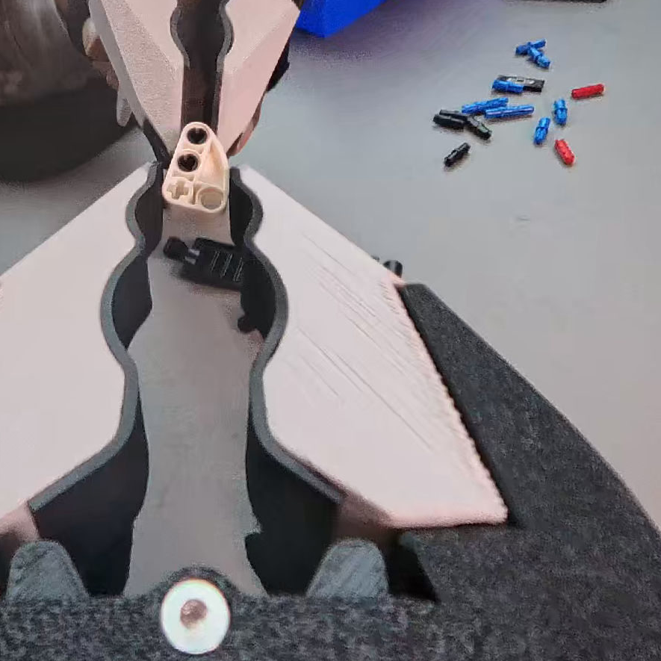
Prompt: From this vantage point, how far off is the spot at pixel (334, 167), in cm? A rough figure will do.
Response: Approx. 31 cm.

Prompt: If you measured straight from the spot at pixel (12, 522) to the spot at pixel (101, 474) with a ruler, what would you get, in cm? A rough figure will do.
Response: Approx. 1 cm.

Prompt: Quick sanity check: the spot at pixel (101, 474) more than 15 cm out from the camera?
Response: Nope.

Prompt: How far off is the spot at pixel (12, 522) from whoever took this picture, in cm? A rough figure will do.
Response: Approx. 6 cm.

